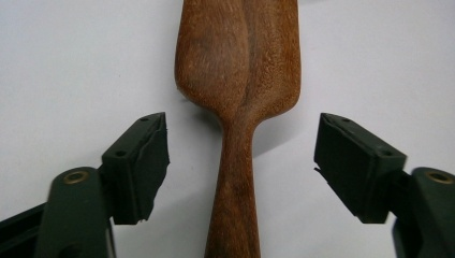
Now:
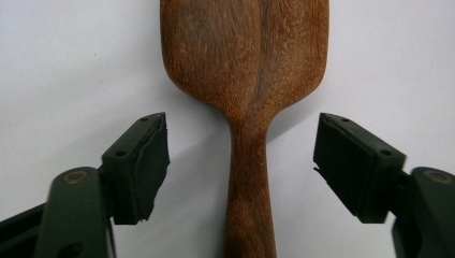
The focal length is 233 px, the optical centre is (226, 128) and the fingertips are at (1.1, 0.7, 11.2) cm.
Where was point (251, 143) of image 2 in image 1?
[238, 138]
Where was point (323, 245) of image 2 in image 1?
out of view
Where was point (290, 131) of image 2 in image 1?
[274, 150]
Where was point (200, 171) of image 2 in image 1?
[193, 175]
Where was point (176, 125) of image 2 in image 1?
[177, 135]
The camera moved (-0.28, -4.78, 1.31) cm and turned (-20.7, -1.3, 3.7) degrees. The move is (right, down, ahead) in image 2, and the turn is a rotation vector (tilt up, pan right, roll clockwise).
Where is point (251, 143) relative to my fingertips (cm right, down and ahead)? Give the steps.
In image 1: (238, 138)
Lens distortion: small
Corrected for the turn = (238, 138) rotated by (20.7, 1.3, -3.7) degrees = (242, 50)
Shift in y = 50 - 143 = -93 px
Pixels from centre = 50 - 128 = -78 px
Depth = (focal length × move down - pixels from centre × move ahead) / shift = (233 × (-4.78) - (-78) × 1.31) / (-93) = (-1113.74 - (-102.18)) / (-93) = -1011.56 / (-93) = 10.9 cm
Right of the camera = (x - centre x) × depth / focal length = (251 - 226) × 10.9 / 233 = 1.2 cm
Down from the camera = (y - centre y) × depth / focal length = (143 - 128) × 10.9 / 233 = 0.7 cm
Offset = (right, down, depth) - fingertips = (1.2, 0.7, 10.9) - (1.1, 0.7, 11.2) = (0.1, 0.0, -0.3) cm
Between the fingers? yes
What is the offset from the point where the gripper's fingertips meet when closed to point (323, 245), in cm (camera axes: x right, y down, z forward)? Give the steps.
In image 1: out of view, so can't triangulate
Depth ≈ 13.8 cm
Right of the camera = (x - centre x) × depth / focal length = (323 - 226) × 13.8 / 233 = 5.7 cm
Down from the camera = (y - centre y) × depth / focal length = (245 - 128) × 13.8 / 233 = 6.9 cm
Offset = (right, down, depth) - fingertips = (5.7, 6.9, 13.8) - (1.1, 0.7, 11.2) = (4.6, 6.2, 2.6) cm
Between the fingers? no
